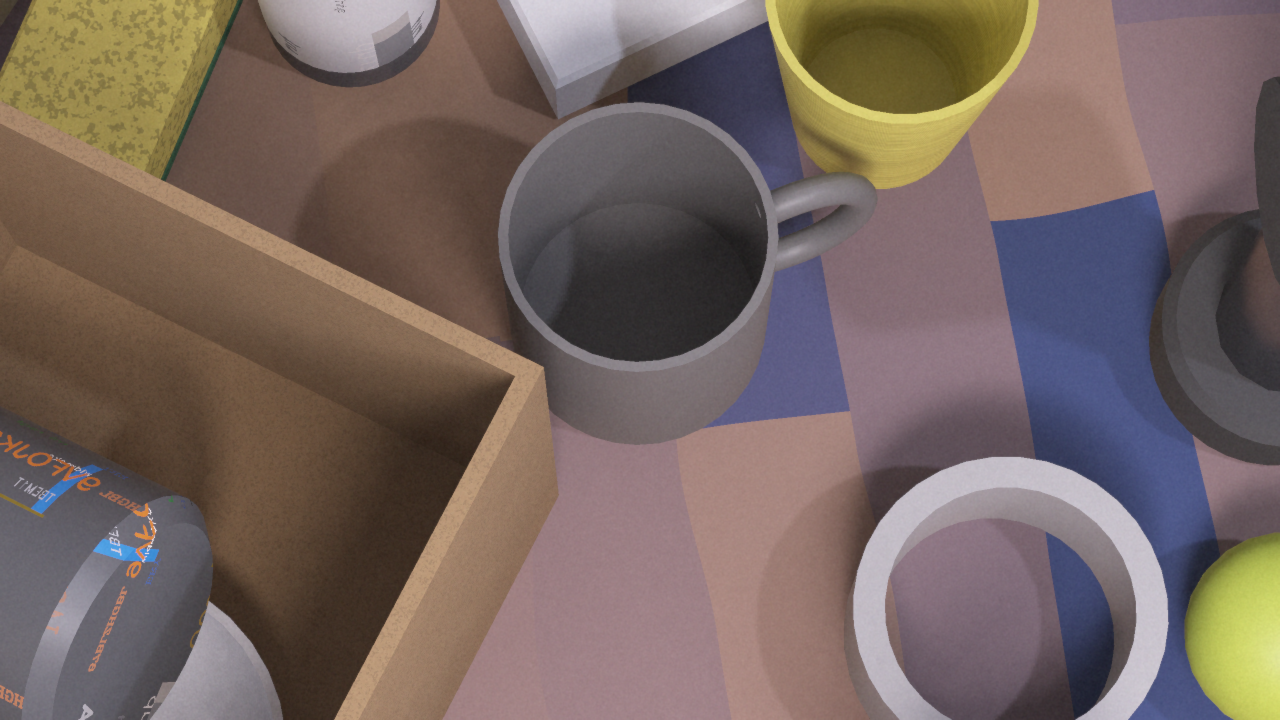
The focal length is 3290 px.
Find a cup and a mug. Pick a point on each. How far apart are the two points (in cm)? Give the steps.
Cup: pixel (893, 77), depth ≈ 107.9 cm
Mug: pixel (653, 265), depth ≈ 106.4 cm
Gap in the image plane ≈ 10.0 cm
Depth gap = 107.9 − 106.4 = 1.5 cm
Straight-line distance = √(gap in the image plane² + depth gap²) = √(10.0² + 1.5²) = 10.1 cm
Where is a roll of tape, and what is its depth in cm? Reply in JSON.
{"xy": [1034, 505], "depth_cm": 102.0}
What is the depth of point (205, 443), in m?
1.05
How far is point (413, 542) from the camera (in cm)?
104.3
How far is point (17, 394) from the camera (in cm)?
105.4
